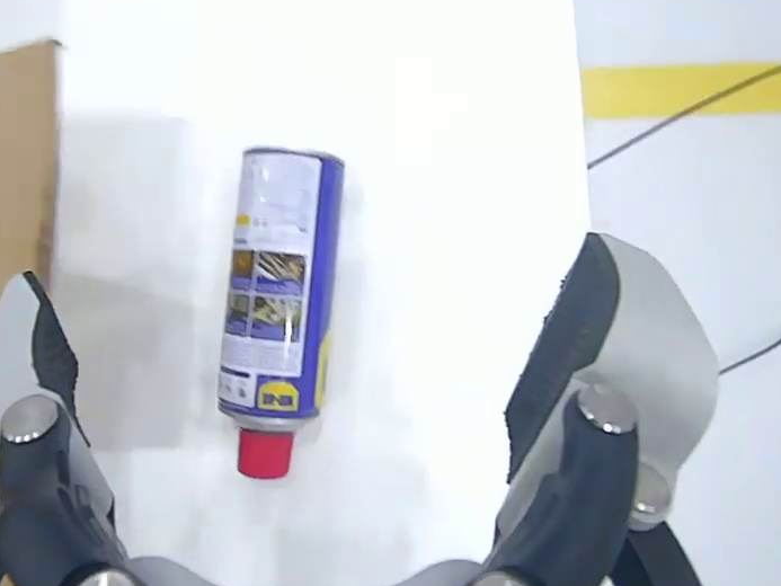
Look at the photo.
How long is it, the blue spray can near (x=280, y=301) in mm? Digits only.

191

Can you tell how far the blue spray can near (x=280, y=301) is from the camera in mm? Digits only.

312

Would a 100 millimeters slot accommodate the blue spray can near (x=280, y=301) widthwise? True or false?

True

